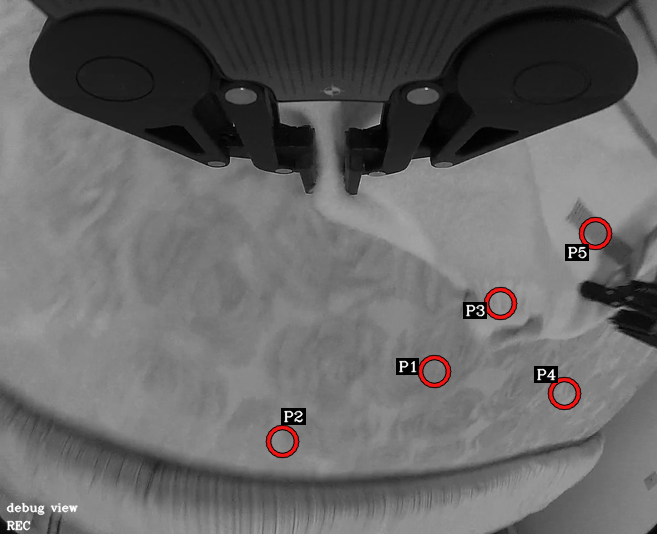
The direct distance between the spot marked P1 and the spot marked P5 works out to 22 cm.
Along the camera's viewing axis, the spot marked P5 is 21 cm out.
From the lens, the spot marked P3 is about 23 cm away.
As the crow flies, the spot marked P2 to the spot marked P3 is 31 cm.
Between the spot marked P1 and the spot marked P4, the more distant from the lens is the spot marked P4.
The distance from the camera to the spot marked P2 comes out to 34 cm.
